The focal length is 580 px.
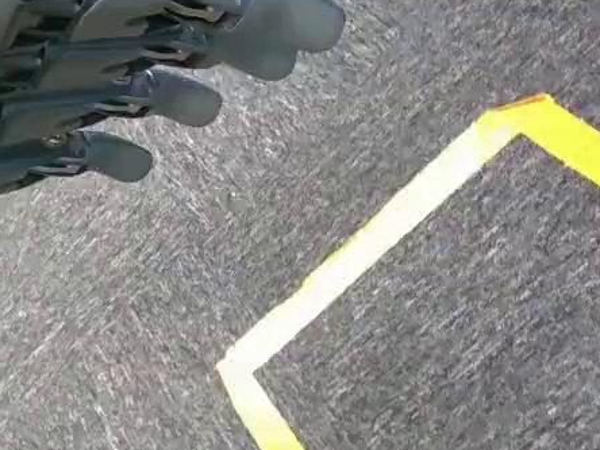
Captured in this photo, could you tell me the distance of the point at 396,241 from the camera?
495 millimetres

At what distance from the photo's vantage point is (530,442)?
1.398ft

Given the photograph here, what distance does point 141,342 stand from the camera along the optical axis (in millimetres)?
557

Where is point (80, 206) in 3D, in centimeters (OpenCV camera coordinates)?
(-24.5, -2.1, 61.8)

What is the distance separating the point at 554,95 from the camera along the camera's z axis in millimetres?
481

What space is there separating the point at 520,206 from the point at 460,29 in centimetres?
16.4

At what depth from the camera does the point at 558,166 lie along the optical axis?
465mm

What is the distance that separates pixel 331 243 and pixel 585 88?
226mm

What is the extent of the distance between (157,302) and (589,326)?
0.363 metres

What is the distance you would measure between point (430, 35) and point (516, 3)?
0.070 m

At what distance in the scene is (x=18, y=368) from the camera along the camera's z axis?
600mm

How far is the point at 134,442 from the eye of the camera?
0.537 metres

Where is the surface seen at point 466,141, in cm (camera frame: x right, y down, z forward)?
(13.2, -6.7, 49.4)

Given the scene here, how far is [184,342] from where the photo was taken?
54.2 cm

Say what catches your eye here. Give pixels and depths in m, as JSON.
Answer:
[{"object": "grey carpet", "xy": [75, 314], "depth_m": 0.590}]
